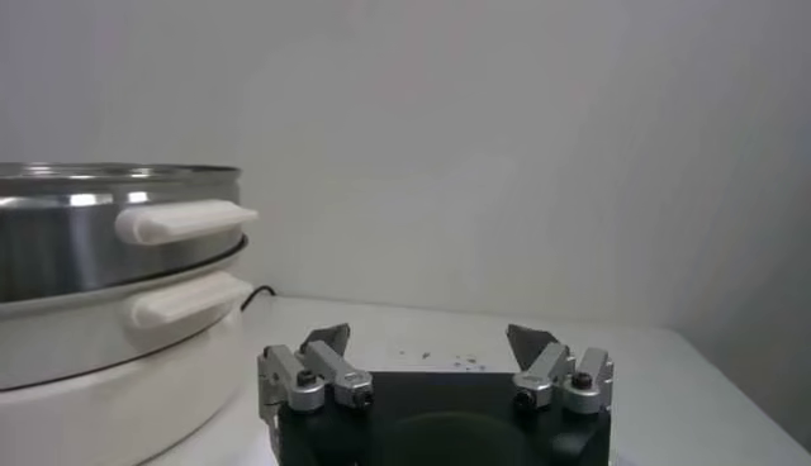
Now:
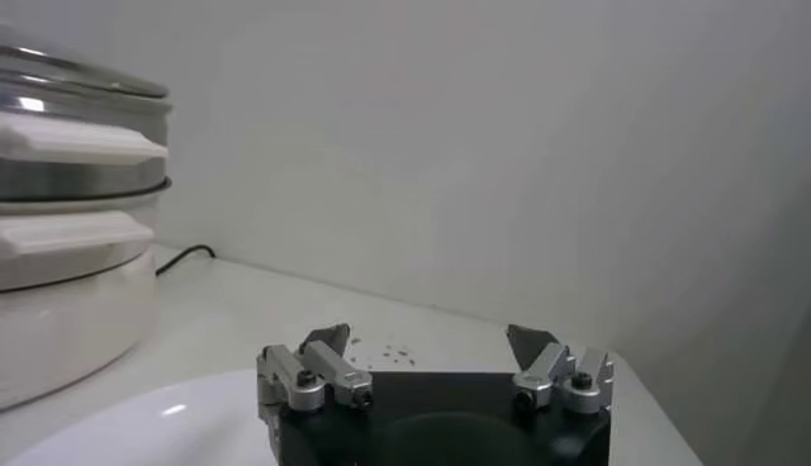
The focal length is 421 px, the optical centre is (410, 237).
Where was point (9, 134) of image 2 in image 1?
[150, 226]
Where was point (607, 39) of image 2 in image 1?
[616, 40]
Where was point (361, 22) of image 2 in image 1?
[382, 60]
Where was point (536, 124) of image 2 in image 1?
[560, 129]
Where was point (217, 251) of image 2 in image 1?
[276, 289]
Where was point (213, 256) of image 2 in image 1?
[273, 294]
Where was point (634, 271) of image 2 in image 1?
[675, 252]
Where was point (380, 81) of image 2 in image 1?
[407, 111]
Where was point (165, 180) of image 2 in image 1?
[243, 237]
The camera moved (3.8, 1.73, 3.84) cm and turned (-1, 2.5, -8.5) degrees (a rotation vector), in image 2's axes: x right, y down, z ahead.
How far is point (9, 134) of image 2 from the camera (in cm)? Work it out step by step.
Same point in image 1: (150, 226)
Lens distortion: small
Corrected for the turn = (150, 226) rotated by (1, -2.5, 8.5) degrees = (129, 177)
Disparity in x = 129 - 9 = 120 px
Pixels from centre = 129 - 410 = -281 px
Depth = (focal length × move right - pixels from centre × move ahead) / disparity = (421 × 3.8 - (-281) × 3.84) / 120 = (1599.8 - (-1079.04)) / 120 = 2678.84 / 120 = 22.3 cm
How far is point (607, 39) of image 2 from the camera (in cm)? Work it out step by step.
Same point in image 1: (616, 40)
Lens distortion: small
Corrected for the turn = (616, 40) rotated by (1, -2.5, 8.5) degrees = (622, 66)
Disparity in y = 66 - 39 = 27 px
Pixels from centre = 66 - 237 = -171 px
Depth = (focal length × move down - pixels from centre × move ahead) / disparity = (421 × 1.73 - (-171) × 3.84) / 27 = (728.33 - (-656.64)) / 27 = 1384.97 / 27 = 51.3 cm
